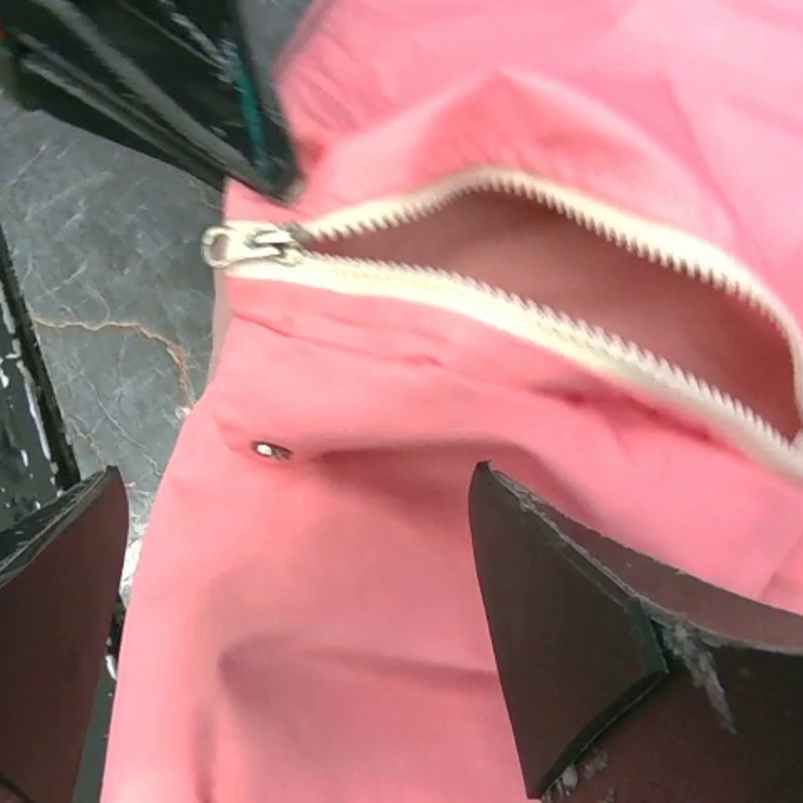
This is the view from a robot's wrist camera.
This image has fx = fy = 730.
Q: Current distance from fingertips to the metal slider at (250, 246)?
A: 2.7in
